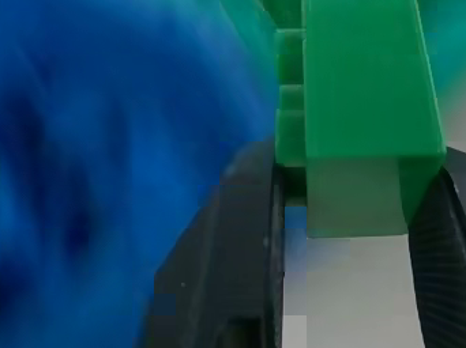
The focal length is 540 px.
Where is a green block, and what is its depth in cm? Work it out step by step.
Location: (359, 108)
Edge pixels: (277, 113), (439, 113)
Size in pixels = 439 - 277 = 162 px
True size ≈ 2.5 cm
Distance from the camera = focal length * true size / size in pixels = 540 * 2.5 / 162 = 8.3 cm
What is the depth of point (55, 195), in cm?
18.0
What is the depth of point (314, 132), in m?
0.08
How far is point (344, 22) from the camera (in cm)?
9.0
